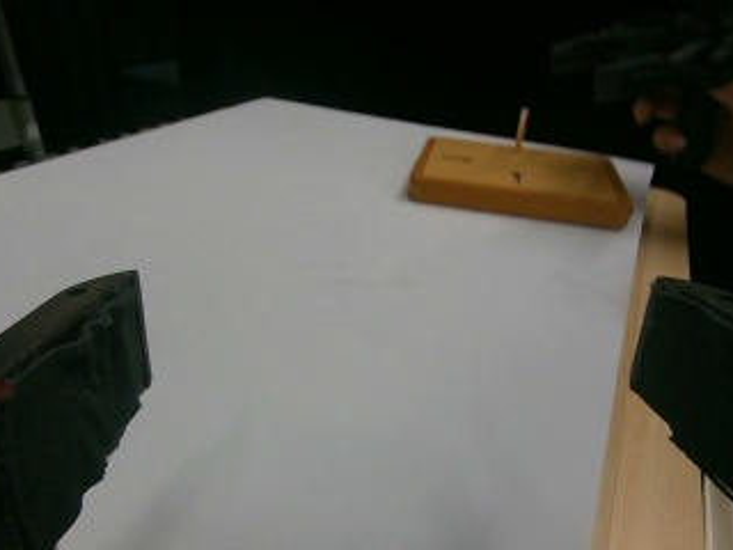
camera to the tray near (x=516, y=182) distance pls Depth: 0.412 meters.
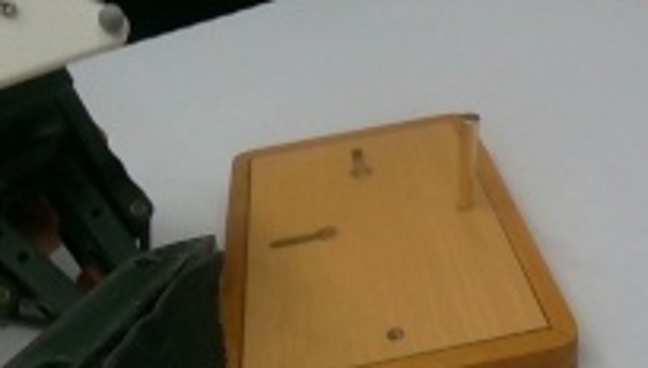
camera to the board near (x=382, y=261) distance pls Depth: 0.263 meters.
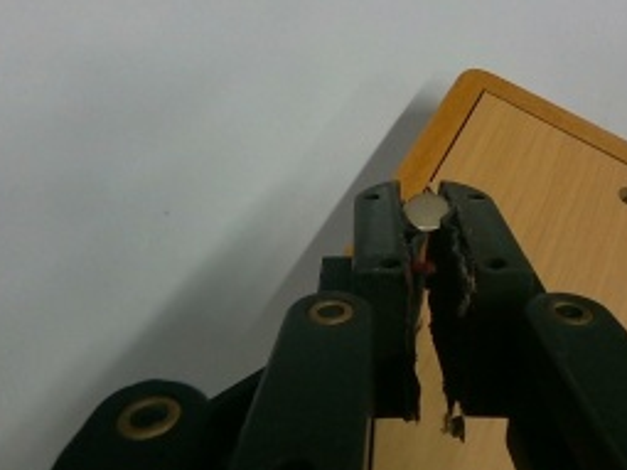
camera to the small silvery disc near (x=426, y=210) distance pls Depth: 0.090 meters.
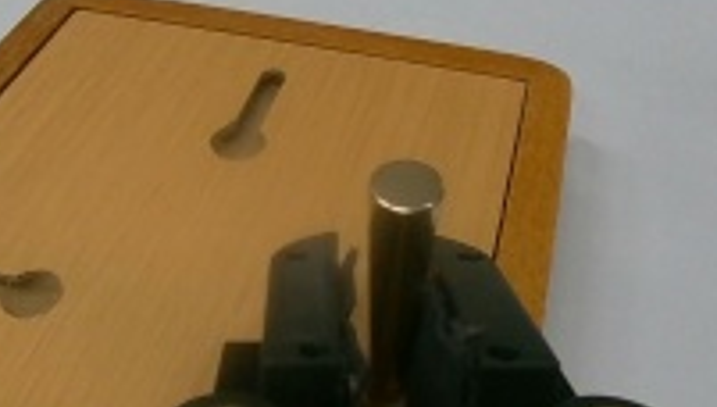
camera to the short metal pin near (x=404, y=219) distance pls Depth: 0.079 meters.
